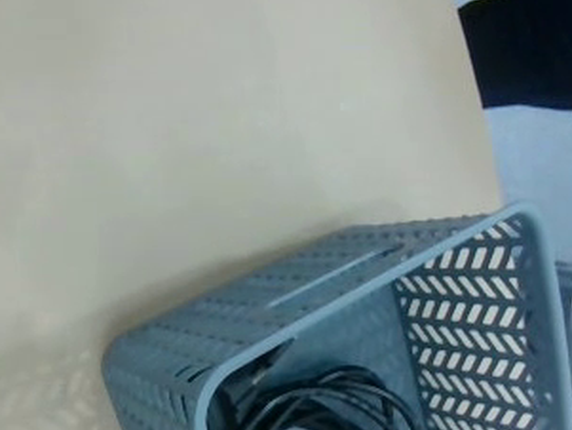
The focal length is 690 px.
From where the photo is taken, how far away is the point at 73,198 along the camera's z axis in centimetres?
33.0

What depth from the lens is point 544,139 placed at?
69.21 inches

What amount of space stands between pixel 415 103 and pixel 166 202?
14.1 cm

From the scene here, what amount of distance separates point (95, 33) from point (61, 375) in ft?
0.57

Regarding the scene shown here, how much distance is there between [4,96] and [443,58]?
0.764ft

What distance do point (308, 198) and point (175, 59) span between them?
0.319ft

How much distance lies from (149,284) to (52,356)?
6.0cm

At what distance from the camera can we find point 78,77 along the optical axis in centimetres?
33.6

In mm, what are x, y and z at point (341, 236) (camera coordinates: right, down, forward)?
(27, 10, 338)

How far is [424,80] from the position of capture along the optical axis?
366 millimetres

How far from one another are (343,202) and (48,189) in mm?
148

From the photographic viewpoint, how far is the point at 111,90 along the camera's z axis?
33.8 cm

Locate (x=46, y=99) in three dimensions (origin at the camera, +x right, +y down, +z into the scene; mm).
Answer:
(-119, -60, 332)

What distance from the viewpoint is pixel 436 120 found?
1.199 feet

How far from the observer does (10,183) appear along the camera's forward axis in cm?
32.5

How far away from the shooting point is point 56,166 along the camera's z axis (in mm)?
330

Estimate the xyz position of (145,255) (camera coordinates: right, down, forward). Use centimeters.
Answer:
(-6.8, 2.0, 33.3)

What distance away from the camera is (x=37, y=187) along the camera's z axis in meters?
0.33
